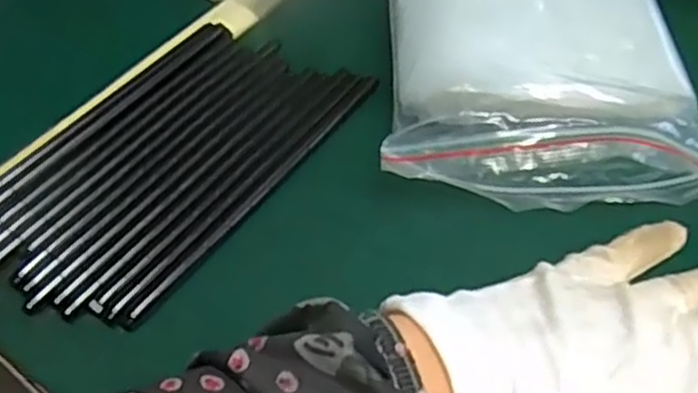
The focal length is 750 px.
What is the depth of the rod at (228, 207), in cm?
34.8
